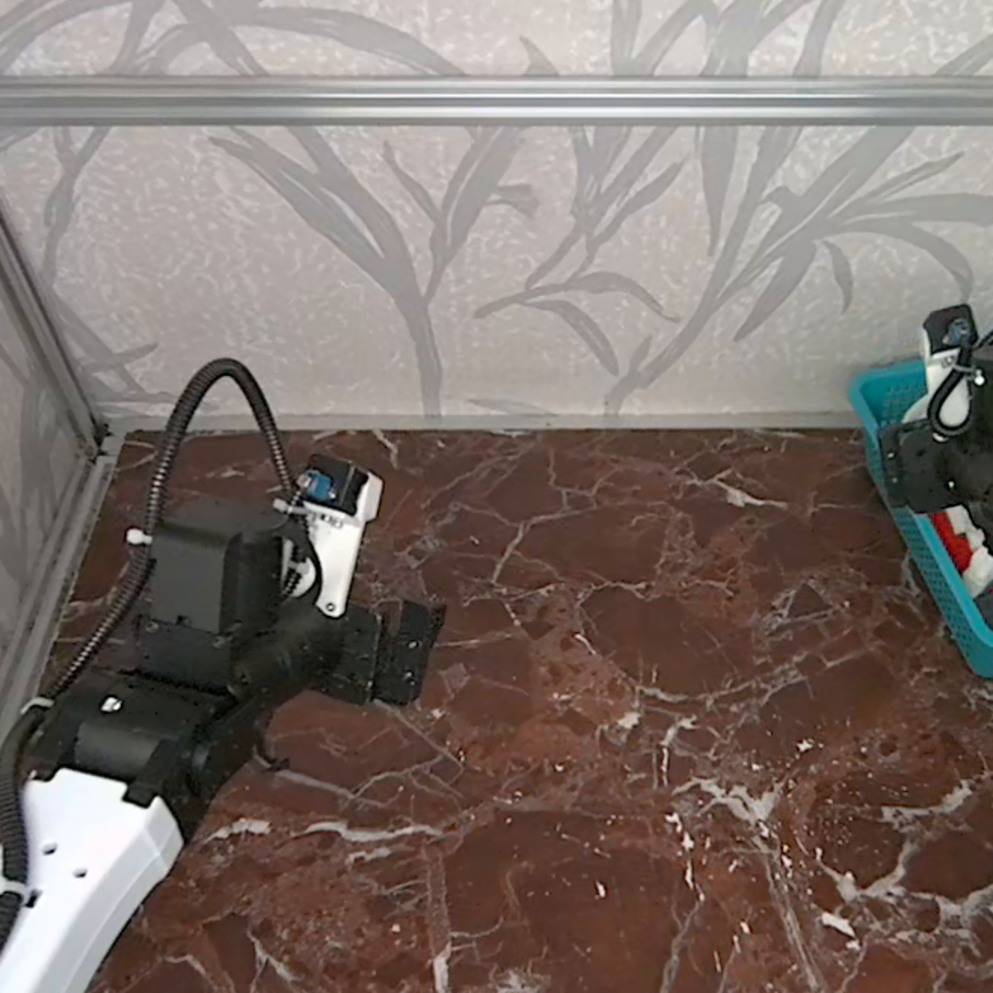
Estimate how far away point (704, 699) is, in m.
1.019
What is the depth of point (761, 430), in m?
1.245
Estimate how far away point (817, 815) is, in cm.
95.0
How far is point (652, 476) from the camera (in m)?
1.202
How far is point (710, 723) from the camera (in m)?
1.002
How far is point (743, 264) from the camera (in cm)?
114.1
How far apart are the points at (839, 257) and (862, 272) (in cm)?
3.1
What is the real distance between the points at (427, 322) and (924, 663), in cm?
61.2
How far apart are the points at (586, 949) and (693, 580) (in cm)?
38.2
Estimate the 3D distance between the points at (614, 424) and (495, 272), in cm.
23.5
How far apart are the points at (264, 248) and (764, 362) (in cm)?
54.4
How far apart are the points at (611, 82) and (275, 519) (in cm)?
58.2
